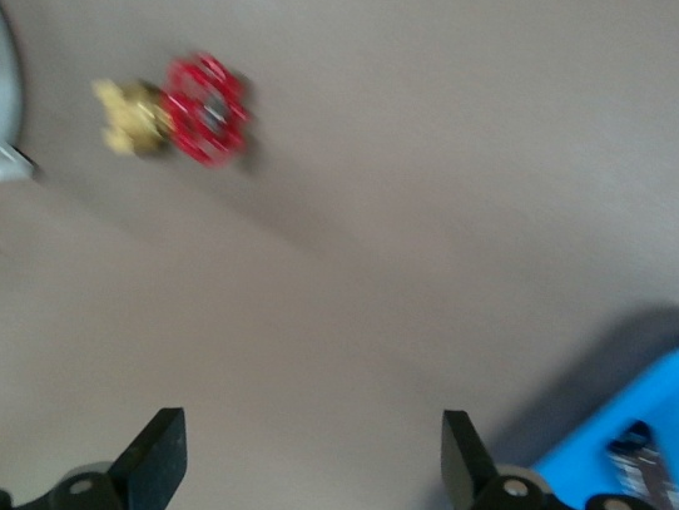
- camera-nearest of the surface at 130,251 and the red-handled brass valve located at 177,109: red-handled brass valve located at 177,109
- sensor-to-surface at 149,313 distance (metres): 0.31
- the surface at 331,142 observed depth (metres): 0.26
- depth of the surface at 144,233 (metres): 0.30
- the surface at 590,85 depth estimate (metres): 0.24
